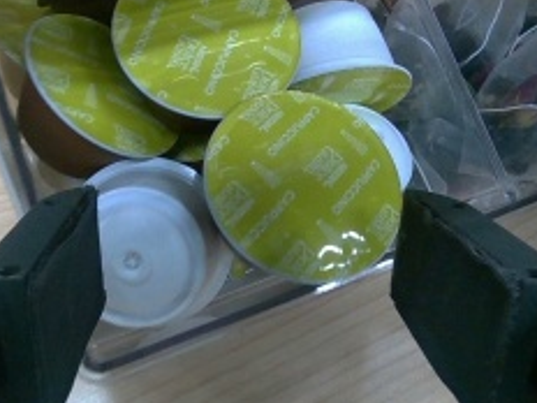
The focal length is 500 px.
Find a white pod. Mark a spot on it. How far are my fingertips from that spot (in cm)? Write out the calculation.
Where the fingertips would meet: at (239, 210), depth ≈ 10.8 cm
White pod: at (151, 237), depth ≈ 12.9 cm
Forward = object depth - fingertip depth = 12.9 - 10.8 = 2.1 cm
Right of the fingertips ≈ -2.2 cm
Down from the fingertips ≈ 0.6 cm
Straight-line distance = √(forward² + right² + down²) = √(2.1² + (-2.2)² + 0.6²) = 3.1 cm
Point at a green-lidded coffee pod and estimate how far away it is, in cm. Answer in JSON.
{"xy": [304, 184], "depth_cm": 12.7}
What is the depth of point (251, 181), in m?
0.124
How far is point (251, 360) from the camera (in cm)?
19.2
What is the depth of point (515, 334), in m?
0.073
